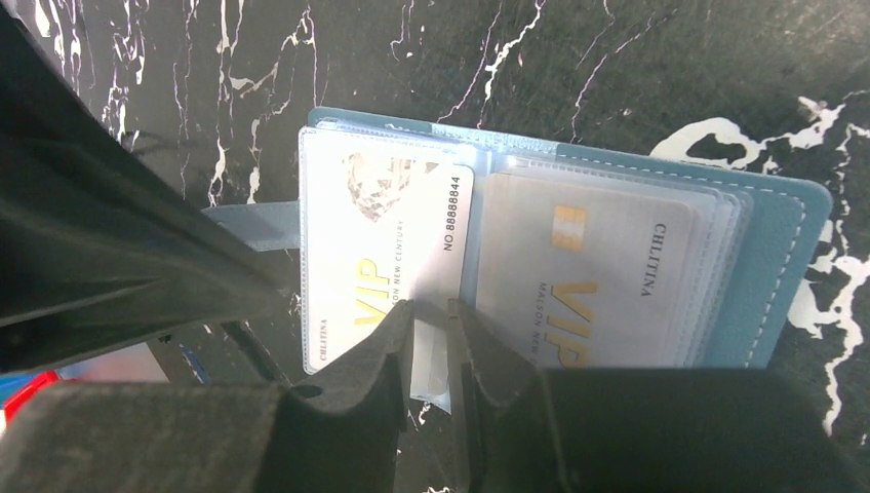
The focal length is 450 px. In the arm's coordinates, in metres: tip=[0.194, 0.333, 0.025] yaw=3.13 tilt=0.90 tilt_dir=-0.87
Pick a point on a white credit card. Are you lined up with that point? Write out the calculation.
White credit card: at (584, 245)
Going straight down, the gripper lands at: (434, 306)
Error right in the image: about 0.052 m
Error up in the image: about 0.029 m
Image right, in the arm's axes = (cos(yaw), sin(yaw)) = (cos(3.13), sin(3.13)) = (-1.000, 0.012)
Image up, in the arm's axes = (-sin(yaw), cos(yaw)) = (-0.012, -1.000)
Move = error right * image right + error up * image up = 0.052 * (-1.000, 0.012) + 0.029 * (-0.012, -1.000) = (-0.052, -0.028) m
Target = tip + move = (0.194, 0.333) + (-0.052, -0.028) = (0.142, 0.305) m
Distance to move = sqrt((-0.052)^2 + (-0.028)^2) = 0.059 m
Lined up (within 0.02 m)? 0.059 >= 0.02, so no
